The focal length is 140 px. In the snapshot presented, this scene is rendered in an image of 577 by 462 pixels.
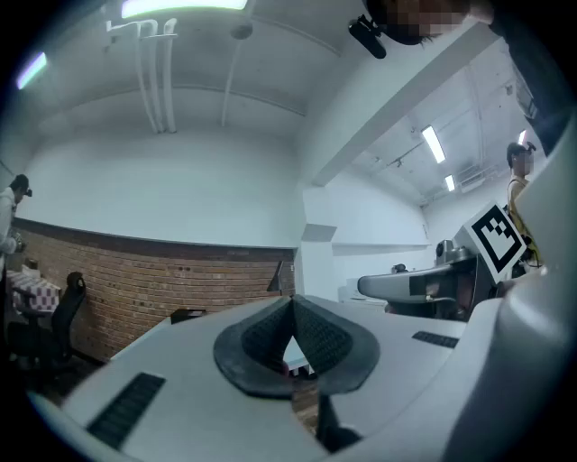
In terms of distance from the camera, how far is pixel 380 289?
126 millimetres

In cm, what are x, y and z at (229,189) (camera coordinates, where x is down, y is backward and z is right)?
(-40.2, -130.3, -62.6)

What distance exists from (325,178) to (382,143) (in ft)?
5.166

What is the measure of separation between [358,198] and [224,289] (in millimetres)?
2342

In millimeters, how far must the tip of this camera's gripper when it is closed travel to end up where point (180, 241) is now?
1281

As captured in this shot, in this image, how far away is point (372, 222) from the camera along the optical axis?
7.093 feet

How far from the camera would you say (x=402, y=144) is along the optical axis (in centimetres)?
183.9

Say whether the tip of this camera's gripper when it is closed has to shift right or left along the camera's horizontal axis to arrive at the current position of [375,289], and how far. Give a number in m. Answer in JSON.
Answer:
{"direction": "right", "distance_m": 0.087}

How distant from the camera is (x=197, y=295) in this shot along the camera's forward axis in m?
1.006

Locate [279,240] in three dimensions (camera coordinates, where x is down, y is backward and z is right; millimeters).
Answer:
(117, -1370, -115)

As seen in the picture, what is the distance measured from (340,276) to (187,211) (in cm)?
189.8

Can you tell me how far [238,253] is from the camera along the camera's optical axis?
1.289 metres

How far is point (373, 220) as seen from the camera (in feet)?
7.206

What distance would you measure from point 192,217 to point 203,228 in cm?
14.7

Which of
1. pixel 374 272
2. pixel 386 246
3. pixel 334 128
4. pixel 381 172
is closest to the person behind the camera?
pixel 334 128

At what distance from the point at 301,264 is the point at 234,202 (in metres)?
0.918

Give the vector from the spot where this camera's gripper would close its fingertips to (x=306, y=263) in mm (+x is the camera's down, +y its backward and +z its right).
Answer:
(293, -1243, 161)

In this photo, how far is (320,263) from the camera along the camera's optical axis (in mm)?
1415

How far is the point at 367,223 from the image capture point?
208.0 centimetres

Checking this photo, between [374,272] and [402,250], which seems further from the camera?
[402,250]

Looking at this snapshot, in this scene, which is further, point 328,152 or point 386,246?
point 386,246

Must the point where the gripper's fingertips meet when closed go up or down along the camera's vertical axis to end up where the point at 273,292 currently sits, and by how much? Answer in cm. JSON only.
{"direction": "down", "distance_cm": 59.8}

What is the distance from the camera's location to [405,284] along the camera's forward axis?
0.346 feet

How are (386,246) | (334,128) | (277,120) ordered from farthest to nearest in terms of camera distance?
(386,246), (277,120), (334,128)

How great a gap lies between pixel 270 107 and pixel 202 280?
2160mm

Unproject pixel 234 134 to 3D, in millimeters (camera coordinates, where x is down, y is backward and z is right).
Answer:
(-1270, -1549, -748)

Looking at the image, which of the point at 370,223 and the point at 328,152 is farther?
the point at 370,223
